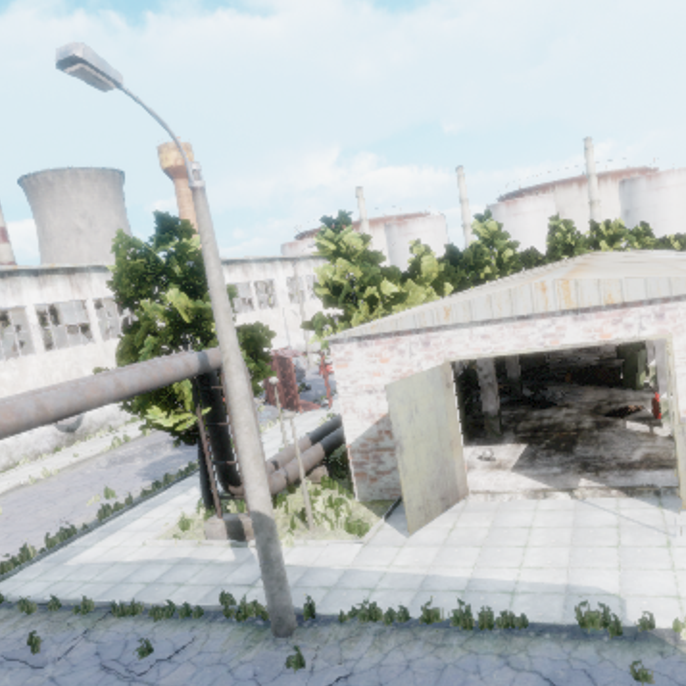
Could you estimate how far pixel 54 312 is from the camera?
58486 mm

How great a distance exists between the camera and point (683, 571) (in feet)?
36.9

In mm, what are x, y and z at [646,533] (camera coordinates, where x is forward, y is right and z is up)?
(13027, 6805, -4268)

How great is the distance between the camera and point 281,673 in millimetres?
10712

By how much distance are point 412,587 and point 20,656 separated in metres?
8.07

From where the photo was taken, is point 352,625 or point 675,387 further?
point 675,387

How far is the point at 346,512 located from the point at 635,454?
28.9ft

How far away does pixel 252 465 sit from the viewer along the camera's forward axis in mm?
11557

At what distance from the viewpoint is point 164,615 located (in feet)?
44.3

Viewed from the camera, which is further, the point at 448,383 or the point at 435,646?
the point at 448,383

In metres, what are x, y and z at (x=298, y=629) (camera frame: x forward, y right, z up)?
(11.93, -0.82, -5.61)

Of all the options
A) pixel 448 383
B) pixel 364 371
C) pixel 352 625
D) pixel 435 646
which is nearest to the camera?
pixel 435 646

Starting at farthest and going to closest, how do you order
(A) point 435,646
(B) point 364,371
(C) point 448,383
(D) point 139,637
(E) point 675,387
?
1. (B) point 364,371
2. (C) point 448,383
3. (E) point 675,387
4. (D) point 139,637
5. (A) point 435,646

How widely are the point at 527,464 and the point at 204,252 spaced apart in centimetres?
1230

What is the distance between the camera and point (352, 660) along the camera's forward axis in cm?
1066

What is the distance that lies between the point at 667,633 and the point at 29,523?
68.2 ft

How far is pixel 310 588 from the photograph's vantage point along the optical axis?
1358 cm

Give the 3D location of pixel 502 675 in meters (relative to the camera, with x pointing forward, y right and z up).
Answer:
(9.43, 2.56, -5.31)

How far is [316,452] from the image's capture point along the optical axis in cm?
2045

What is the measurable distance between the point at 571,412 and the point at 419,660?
1576cm

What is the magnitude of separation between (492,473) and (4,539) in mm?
16171

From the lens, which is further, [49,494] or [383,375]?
[49,494]

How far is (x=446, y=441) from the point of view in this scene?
16.4m
